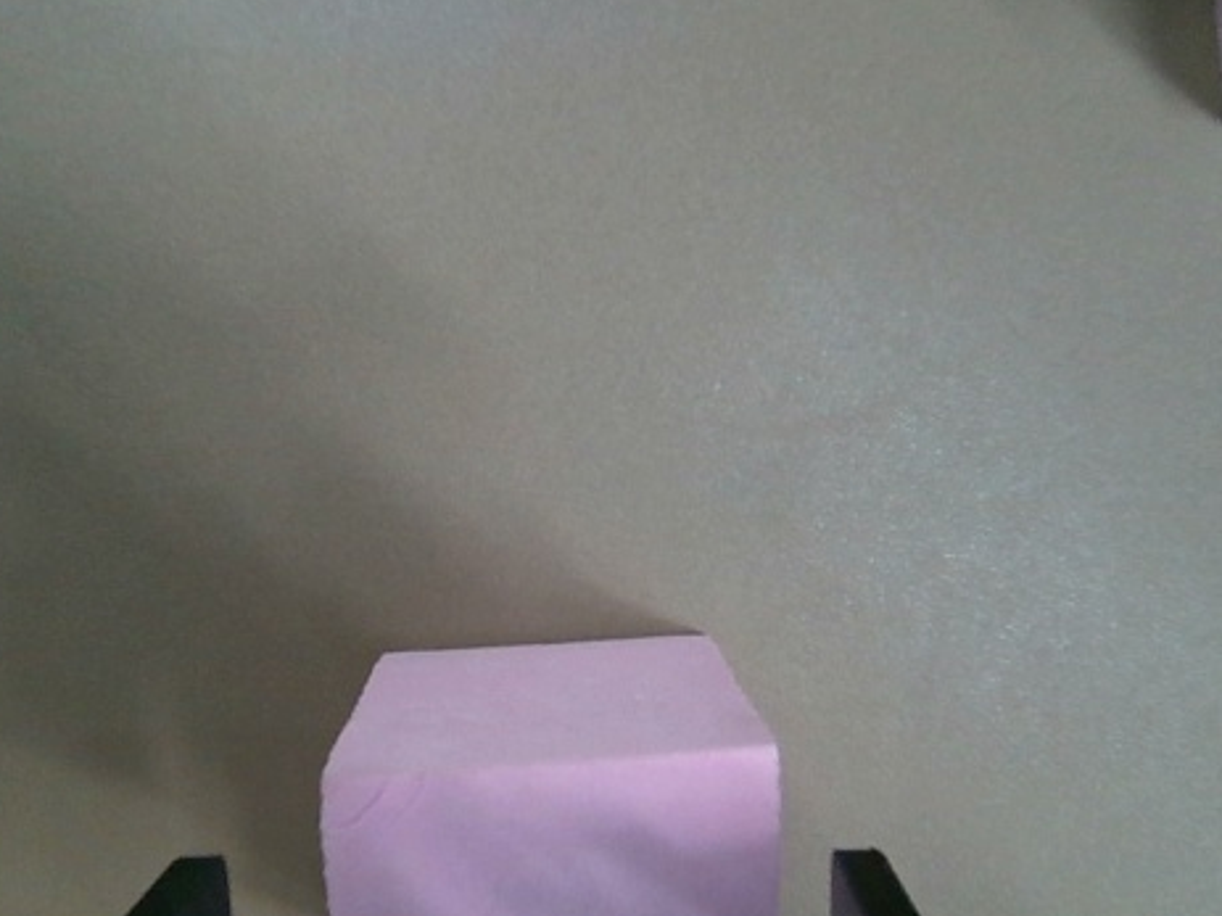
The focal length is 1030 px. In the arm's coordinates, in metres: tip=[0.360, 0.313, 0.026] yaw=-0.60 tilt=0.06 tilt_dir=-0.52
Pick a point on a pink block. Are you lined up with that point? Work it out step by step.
Pink block: pixel (552, 912)
Where the gripper would land: (532, 866)
Error right in the image ≈ 0.003 m
Error up in the image ≈ 0.007 m (as if seen from straight overhead; perspective puts the point's pixel below the landing spot)
Image right, in the arm's axes = (cos(yaw), sin(yaw)) = (cos(-0.60), sin(-0.60)) = (0.825, -0.565)
Image up, in the arm's axes = (-sin(yaw), cos(yaw)) = (0.565, 0.825)
Move = error right × image right + error up × image up = 0.003 × (0.825, -0.565) + 0.007 × (0.565, 0.825) = (0.006, 0.004) m
Goal = tip + move = (0.360, 0.313) + (0.006, 0.004) = (0.366, 0.317) m
Distance to move = √(0.006² + 0.004²) = 0.007 m
Lined up (within 0.02 m)? 0.007 < 0.02, so yes
